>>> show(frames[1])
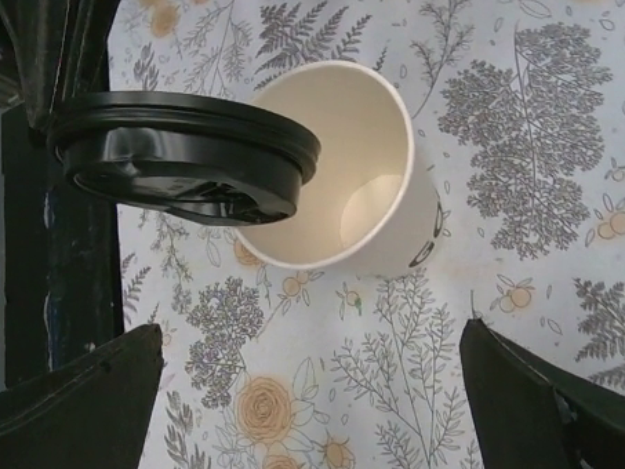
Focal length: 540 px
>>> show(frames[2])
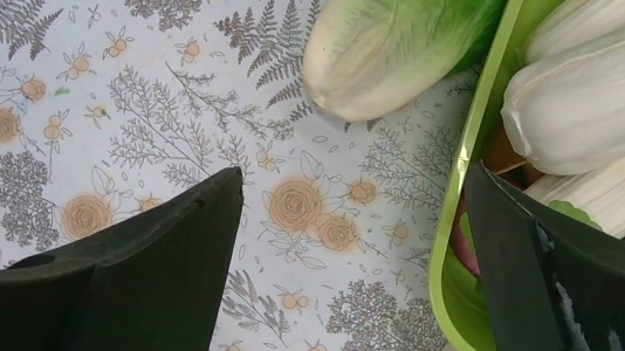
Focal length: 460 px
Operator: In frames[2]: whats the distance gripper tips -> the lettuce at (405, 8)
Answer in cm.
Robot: 16.4 centimetres
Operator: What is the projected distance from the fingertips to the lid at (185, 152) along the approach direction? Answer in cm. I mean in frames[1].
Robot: 4.0 centimetres
